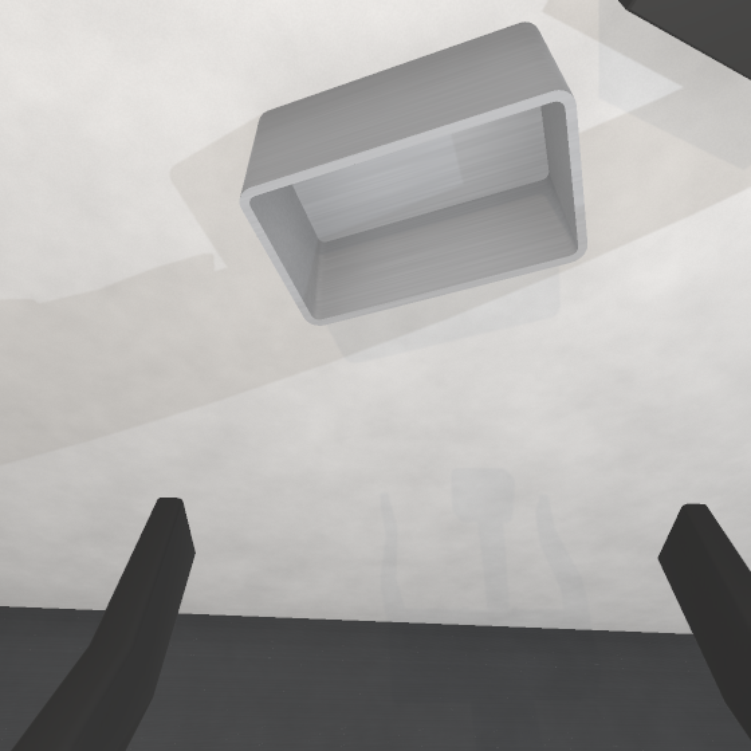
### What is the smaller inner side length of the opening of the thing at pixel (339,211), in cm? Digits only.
6

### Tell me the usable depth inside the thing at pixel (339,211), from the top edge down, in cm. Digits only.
6

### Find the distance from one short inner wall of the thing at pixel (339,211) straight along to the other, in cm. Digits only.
11

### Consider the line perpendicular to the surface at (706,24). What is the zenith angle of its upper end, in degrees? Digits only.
0

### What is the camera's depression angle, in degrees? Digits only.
41

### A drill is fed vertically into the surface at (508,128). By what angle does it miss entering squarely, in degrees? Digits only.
0

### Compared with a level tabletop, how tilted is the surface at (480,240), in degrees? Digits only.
90

